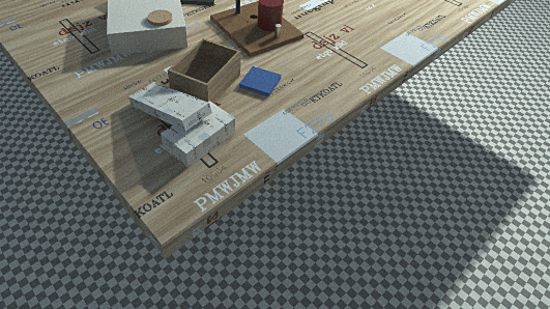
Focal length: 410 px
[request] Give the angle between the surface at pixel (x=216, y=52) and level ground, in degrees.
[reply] 90
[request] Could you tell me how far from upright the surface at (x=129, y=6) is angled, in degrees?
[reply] 90
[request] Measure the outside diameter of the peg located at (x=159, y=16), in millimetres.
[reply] 40
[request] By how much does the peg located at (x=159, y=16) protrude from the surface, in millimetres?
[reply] 6
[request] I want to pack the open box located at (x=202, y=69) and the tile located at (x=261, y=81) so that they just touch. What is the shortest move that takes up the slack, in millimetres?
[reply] 11
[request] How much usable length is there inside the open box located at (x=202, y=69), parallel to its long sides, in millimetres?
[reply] 84
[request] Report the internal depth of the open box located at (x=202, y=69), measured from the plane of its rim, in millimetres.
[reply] 41
